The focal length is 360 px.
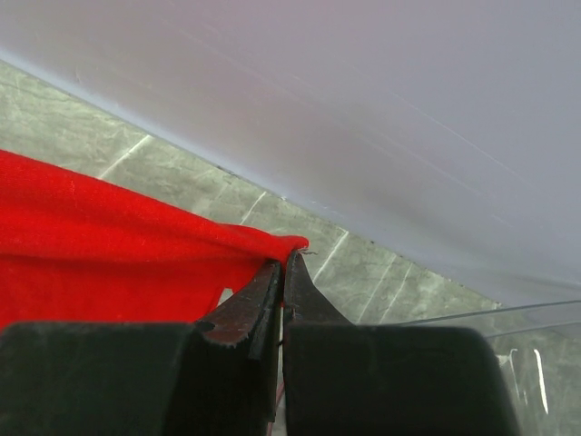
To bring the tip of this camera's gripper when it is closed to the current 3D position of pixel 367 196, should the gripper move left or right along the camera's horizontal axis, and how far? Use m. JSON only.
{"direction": "right", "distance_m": 0.050}

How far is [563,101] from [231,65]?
0.129 metres

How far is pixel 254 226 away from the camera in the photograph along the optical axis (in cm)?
23.9

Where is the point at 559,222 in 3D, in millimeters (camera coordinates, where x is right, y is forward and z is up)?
(141, 190, -4)

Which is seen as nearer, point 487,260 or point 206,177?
point 206,177

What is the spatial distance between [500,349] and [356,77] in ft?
0.915

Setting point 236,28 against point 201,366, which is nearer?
point 201,366

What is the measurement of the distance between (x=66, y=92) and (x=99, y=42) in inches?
2.24

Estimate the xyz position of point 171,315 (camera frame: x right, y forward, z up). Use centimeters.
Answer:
(-7.6, 21.3, -5.9)

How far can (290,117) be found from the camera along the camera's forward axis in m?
0.178

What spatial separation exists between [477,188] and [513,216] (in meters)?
0.034

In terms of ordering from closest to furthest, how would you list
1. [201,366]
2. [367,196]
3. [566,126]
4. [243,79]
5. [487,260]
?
[201,366], [566,126], [243,79], [367,196], [487,260]

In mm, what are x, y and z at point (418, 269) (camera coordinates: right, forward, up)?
(97, 287, -43)

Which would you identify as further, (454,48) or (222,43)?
(222,43)

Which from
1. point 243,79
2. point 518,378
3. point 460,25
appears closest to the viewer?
point 460,25

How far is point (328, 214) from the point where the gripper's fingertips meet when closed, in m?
0.117

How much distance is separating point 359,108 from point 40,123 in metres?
0.176

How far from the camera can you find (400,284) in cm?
27.8

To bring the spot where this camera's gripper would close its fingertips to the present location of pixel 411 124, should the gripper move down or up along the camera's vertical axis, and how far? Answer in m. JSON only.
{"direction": "up", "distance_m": 0.059}

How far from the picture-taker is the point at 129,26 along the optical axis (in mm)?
153

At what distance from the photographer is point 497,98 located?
130mm

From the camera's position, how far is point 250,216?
23.8cm

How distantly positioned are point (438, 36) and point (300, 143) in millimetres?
95

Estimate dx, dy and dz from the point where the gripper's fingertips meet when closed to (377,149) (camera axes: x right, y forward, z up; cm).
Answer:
(4.6, 3.2, 5.2)

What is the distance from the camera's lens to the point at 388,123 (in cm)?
16.2

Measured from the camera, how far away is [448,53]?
4.69 inches

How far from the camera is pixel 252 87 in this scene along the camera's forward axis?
6.54 inches
